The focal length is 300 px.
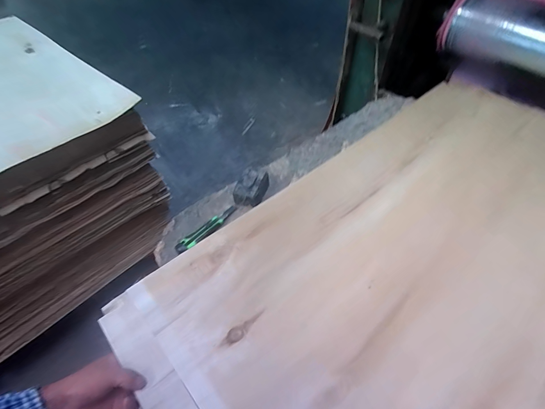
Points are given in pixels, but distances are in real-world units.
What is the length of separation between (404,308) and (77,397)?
0.517 meters

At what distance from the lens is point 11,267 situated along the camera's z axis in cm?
93.8

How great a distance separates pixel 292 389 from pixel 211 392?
116 mm

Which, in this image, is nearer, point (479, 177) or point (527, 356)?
point (527, 356)

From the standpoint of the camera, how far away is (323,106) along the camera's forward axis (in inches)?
91.62

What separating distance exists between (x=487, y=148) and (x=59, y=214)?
1311mm

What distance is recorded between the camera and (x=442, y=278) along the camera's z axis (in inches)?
22.92

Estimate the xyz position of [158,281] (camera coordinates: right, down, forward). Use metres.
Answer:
(-0.198, 0.135, 0.523)

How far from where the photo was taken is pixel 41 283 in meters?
1.056

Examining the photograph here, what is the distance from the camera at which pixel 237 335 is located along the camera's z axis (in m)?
0.483

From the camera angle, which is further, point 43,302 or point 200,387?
point 43,302

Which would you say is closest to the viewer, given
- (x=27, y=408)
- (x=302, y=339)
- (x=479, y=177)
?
(x=27, y=408)

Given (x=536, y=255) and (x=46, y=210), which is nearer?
(x=536, y=255)

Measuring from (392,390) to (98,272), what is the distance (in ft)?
3.947

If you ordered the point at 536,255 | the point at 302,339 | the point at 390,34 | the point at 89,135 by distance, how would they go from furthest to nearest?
the point at 390,34, the point at 89,135, the point at 536,255, the point at 302,339

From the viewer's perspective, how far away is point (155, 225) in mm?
1380

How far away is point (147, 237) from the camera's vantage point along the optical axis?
1.375 meters

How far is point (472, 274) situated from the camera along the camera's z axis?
0.587m

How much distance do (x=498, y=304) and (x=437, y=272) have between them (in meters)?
0.109

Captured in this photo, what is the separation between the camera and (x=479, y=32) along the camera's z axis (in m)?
1.014

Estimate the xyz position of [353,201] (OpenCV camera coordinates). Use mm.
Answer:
(194, -6, 724)

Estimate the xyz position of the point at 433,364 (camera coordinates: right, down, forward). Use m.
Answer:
(0.257, 0.256, 0.479)

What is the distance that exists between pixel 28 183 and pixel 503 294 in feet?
3.927
